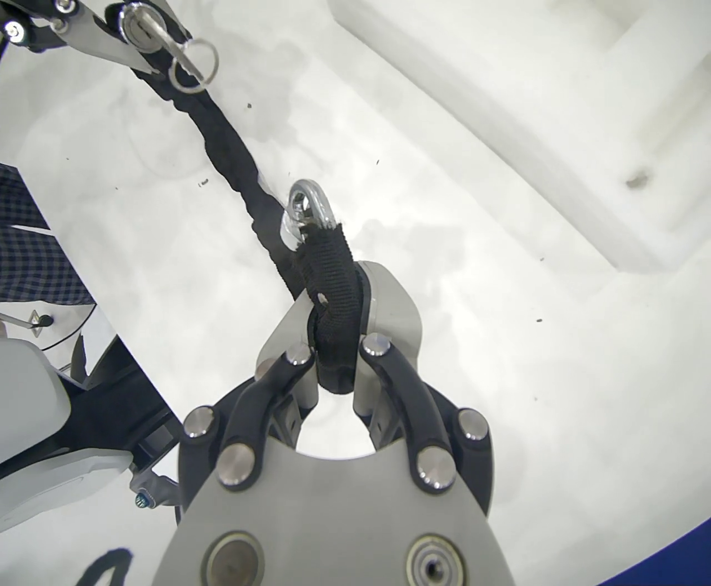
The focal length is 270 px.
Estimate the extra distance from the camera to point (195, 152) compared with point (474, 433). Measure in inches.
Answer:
7.5 inches
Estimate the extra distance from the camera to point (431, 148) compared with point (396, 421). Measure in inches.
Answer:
5.3 inches
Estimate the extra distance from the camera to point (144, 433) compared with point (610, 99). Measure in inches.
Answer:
17.1 inches
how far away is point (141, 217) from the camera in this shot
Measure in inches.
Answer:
11.1 inches
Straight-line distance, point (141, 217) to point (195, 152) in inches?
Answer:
3.8 inches
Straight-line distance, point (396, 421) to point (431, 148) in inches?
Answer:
8.0 inches
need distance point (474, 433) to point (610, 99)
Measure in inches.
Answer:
8.5 inches
